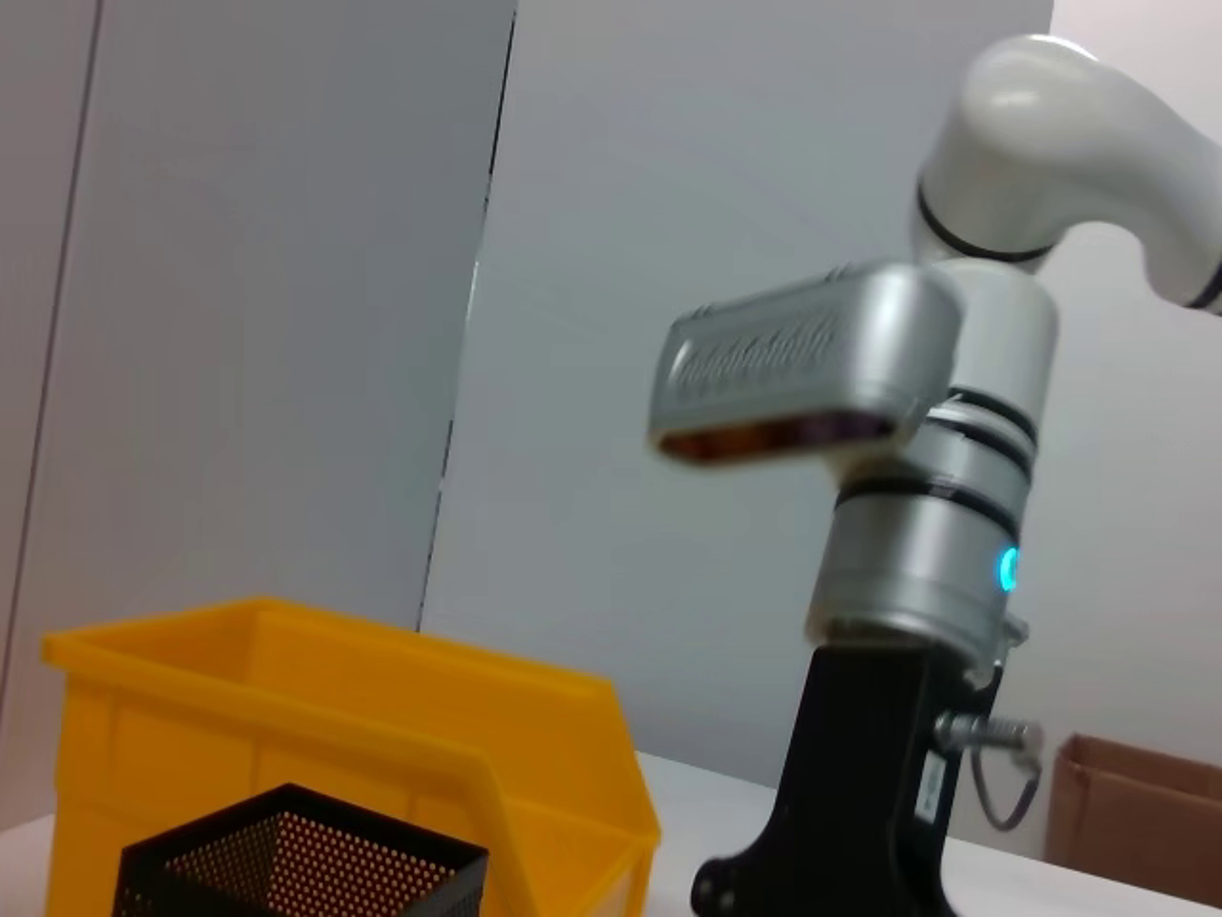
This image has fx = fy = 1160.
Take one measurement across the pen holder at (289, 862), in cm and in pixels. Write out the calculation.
True size: about 9.7 cm
Edges: (123, 851), (485, 851)
Size in pixels = 485 - 123 = 362 px
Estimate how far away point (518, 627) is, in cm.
91.6
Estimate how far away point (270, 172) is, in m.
0.652
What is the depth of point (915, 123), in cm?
87.6
